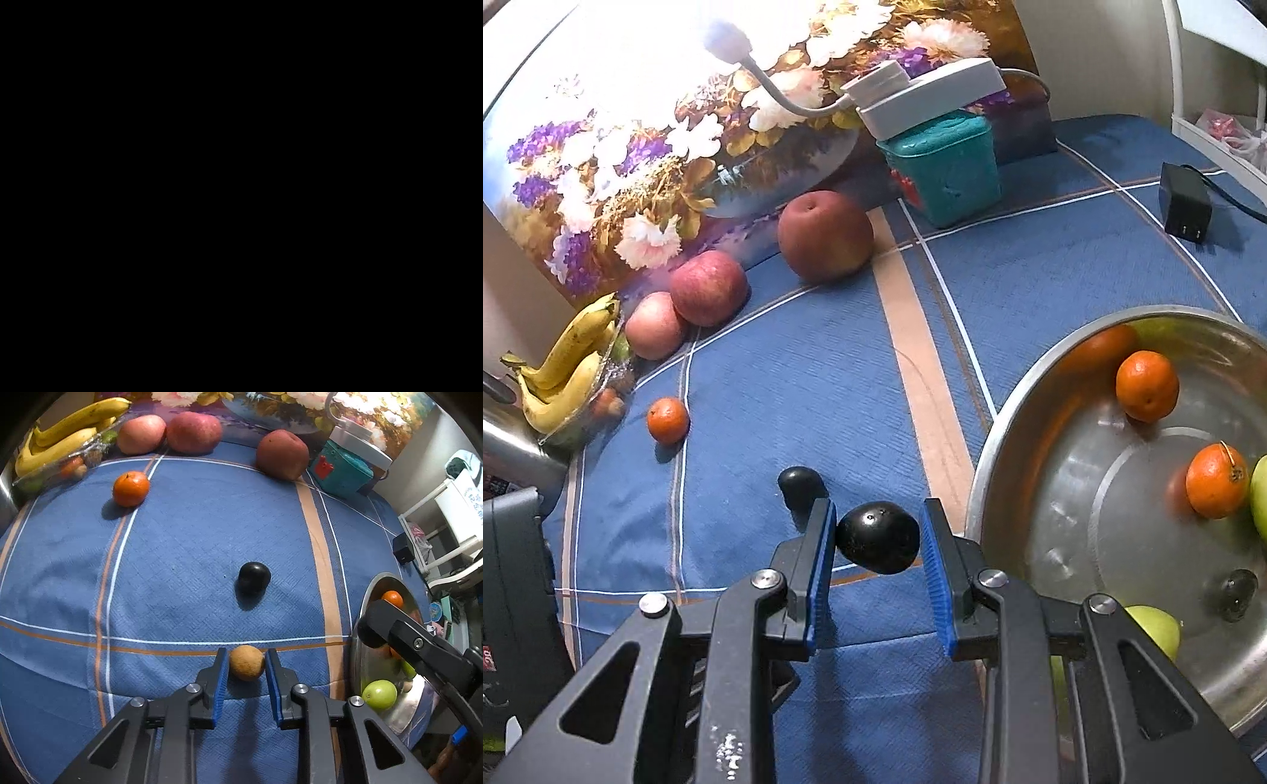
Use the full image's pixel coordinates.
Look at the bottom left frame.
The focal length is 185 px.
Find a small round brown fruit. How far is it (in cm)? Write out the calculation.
Location: (247, 663)
Edges: (247, 644), (247, 681)
Size in the image = 681 − 644 = 37 px
True size ≈ 2.6 cm
Distance = focal length × true size / size in the image = 185 × 2.6 / 37 = 13.0 cm
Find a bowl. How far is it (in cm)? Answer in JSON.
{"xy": [369, 592], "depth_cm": 16.2}
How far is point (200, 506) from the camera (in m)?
0.164
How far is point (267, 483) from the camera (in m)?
0.204
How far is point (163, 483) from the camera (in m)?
0.160
